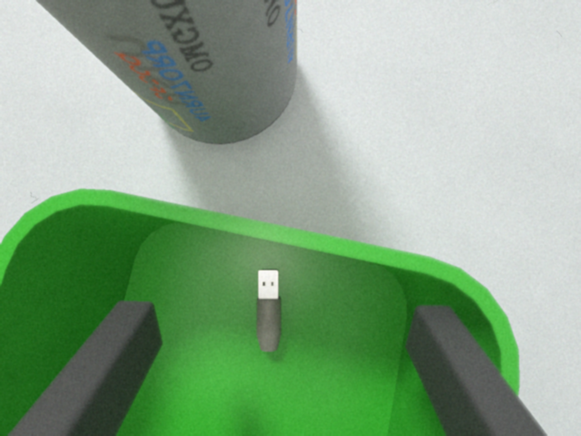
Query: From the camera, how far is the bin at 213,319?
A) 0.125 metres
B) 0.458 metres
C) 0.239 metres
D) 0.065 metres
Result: A
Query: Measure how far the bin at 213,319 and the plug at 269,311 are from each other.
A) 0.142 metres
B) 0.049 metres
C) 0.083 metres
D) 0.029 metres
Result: D
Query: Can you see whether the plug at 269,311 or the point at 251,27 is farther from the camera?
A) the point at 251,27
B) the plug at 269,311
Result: B
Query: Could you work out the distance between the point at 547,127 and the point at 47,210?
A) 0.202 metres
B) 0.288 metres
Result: A
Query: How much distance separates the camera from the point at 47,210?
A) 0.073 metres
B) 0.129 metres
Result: A
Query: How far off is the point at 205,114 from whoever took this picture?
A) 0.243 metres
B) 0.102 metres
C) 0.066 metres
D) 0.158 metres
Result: B
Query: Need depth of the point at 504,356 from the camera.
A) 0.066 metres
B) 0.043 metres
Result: A
